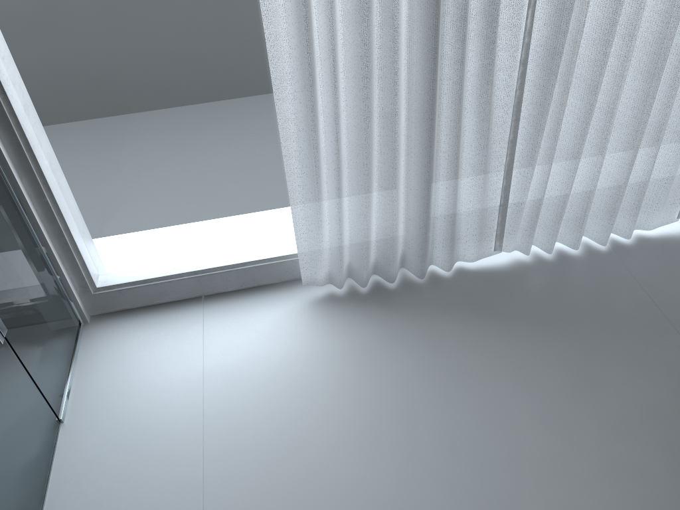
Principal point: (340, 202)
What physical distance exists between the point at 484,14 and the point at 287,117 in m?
0.51

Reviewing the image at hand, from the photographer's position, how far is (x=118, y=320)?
1.77 meters

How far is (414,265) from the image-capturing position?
1794 millimetres

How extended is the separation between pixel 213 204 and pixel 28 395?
65cm

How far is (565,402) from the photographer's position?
1.46m

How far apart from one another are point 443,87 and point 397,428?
85 centimetres

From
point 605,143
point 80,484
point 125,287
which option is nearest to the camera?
point 80,484

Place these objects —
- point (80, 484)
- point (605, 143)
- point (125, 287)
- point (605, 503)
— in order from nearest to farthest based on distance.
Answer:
point (605, 503) < point (80, 484) < point (605, 143) < point (125, 287)

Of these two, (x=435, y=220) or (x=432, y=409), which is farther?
(x=435, y=220)

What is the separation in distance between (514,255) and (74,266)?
4.34 feet

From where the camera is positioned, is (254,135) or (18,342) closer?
(18,342)

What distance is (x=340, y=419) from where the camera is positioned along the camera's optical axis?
146cm

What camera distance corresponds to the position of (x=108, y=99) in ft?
4.70

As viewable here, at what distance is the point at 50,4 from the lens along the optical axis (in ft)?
4.19

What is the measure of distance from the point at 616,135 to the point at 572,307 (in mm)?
505

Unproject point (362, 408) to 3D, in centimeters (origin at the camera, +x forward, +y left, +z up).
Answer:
(148, -6, -52)

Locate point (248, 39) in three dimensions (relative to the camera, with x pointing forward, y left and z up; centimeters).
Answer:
(140, 22, 39)

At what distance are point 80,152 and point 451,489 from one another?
1.21 meters

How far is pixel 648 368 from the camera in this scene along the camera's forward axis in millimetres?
1522

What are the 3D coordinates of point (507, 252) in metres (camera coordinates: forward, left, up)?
(1.89, -0.54, -0.16)

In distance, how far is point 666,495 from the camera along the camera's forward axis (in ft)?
4.17

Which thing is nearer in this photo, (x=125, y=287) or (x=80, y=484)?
(x=80, y=484)

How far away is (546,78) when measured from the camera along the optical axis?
1.45 meters
